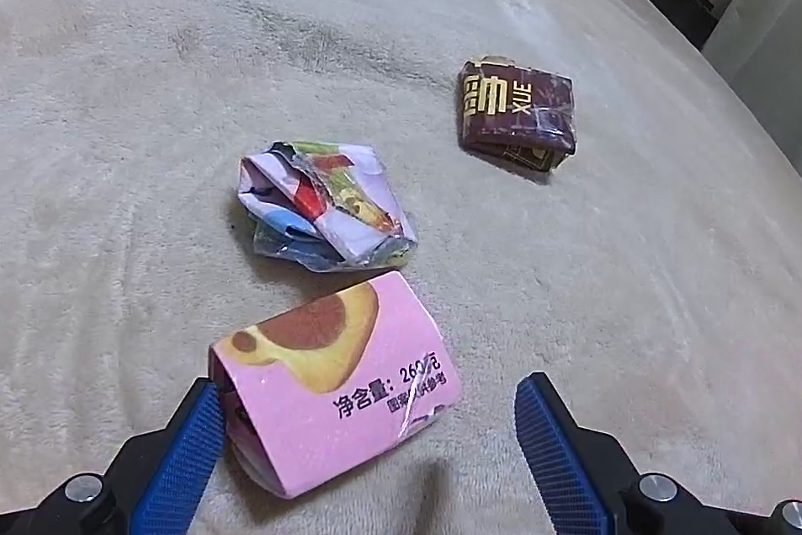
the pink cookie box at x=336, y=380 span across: 41 millimeters
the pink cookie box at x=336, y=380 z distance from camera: 120 millimeters
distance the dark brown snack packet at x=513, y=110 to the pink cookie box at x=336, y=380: 172 millimeters
